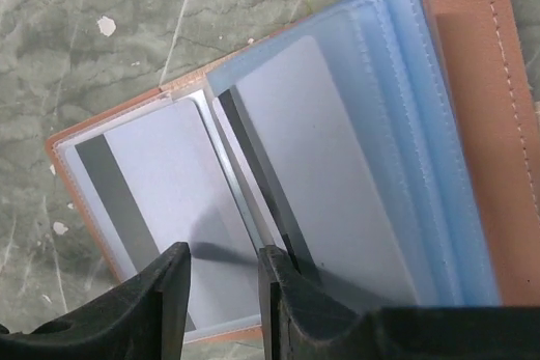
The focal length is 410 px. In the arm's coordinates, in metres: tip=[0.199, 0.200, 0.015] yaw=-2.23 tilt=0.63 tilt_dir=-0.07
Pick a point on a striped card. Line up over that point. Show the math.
Striped card: at (149, 205)
Where the gripper would land: (235, 244)
Error right in the picture ≈ -0.036 m
Error up in the picture ≈ 0.011 m
Picture right, in the arm's axes = (cos(yaw), sin(yaw)) = (cos(-2.23), sin(-2.23)) = (-0.612, -0.790)
Picture up, in the arm's axes = (-sin(yaw), cos(yaw)) = (0.790, -0.612)
Move = error right * picture right + error up * picture up = -0.036 * (-0.612, -0.790) + 0.011 * (0.790, -0.612) = (0.031, 0.022) m
Goal = tip + move = (0.199, 0.200) + (0.031, 0.022) = (0.230, 0.222) m
Distance to move = sqrt(0.031^2 + 0.022^2) = 0.038 m
Lined up to begin with (within 0.02 m)? 0.038 >= 0.02, so no
